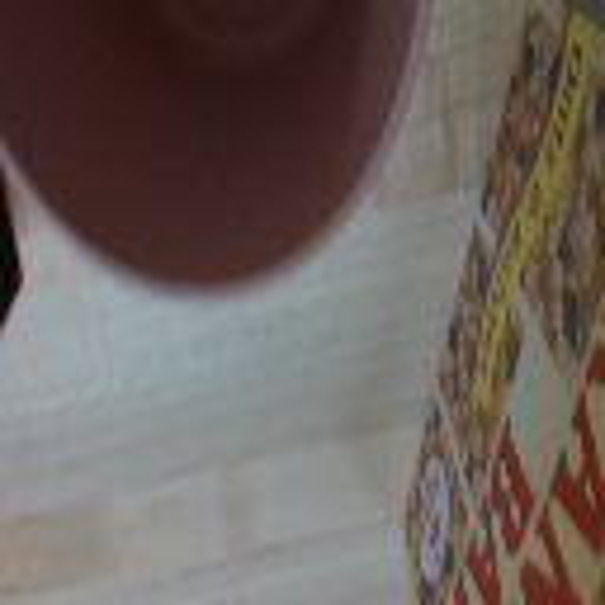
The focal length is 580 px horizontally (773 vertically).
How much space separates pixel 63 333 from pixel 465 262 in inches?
5.60

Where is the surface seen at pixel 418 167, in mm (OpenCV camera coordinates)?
(38, -33, 193)

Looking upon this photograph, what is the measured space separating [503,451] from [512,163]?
0.064 metres

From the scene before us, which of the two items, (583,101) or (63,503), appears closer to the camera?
(583,101)

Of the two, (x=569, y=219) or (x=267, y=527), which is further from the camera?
(x=267, y=527)

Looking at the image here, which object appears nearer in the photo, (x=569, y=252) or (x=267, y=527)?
(x=569, y=252)

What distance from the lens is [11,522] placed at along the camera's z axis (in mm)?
236

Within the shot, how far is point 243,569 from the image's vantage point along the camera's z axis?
24.8 cm

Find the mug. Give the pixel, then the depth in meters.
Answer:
(215, 129), 0.151 meters

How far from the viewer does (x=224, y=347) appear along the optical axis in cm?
21.0

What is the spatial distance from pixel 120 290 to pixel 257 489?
3.17 inches

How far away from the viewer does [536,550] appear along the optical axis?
0.141 m

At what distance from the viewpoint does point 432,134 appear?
0.190m

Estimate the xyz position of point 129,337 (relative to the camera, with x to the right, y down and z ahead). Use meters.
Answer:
(-0.061, 0.010, 0.208)

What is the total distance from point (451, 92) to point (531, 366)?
73 millimetres

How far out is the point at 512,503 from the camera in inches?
6.07

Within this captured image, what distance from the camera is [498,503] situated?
0.531ft

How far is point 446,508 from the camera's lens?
19.8 centimetres
